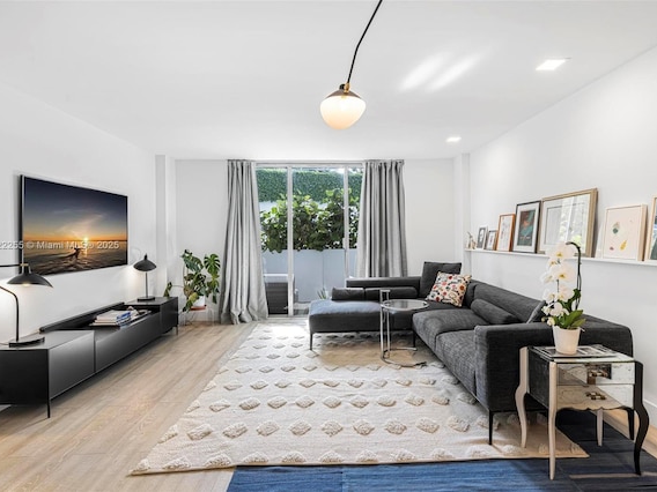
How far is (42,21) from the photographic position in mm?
2226

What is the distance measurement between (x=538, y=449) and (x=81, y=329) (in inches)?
157

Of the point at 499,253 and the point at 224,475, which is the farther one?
the point at 499,253

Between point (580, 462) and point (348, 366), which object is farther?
point (348, 366)

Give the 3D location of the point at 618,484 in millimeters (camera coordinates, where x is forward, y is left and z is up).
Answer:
(1948, -1506, -1241)

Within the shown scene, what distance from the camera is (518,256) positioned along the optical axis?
4231mm

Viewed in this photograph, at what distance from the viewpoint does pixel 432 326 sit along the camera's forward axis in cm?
374

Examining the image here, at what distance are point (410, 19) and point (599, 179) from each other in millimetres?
2043

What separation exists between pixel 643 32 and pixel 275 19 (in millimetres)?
2261

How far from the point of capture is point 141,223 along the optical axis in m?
5.31

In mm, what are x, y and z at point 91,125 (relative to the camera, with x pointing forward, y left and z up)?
(4218, 2534, 1297)

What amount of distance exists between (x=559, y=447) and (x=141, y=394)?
3.17m

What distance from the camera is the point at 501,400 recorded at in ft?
7.88

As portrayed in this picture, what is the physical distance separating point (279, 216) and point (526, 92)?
407cm

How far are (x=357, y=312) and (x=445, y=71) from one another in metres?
2.72

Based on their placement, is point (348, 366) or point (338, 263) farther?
point (338, 263)

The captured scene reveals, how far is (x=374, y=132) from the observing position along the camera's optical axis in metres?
4.55

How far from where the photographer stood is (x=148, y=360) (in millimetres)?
4236

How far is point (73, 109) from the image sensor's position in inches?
146

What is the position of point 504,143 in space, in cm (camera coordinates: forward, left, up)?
(466, -217, 126)

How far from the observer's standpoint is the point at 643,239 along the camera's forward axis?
253 centimetres

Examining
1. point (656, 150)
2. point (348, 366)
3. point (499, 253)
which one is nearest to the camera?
point (656, 150)

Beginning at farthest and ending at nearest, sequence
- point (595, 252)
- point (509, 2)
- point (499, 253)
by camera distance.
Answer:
point (499, 253) > point (595, 252) > point (509, 2)
